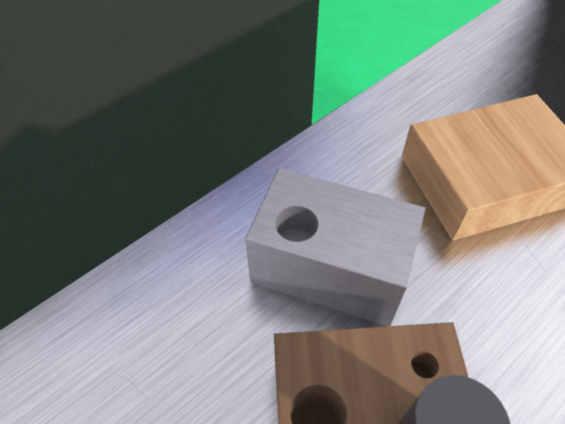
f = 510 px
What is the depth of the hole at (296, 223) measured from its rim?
0.02 meters

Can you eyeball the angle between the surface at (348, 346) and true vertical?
90°

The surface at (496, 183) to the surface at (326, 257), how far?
0.12 meters

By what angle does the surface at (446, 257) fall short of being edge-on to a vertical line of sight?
90°

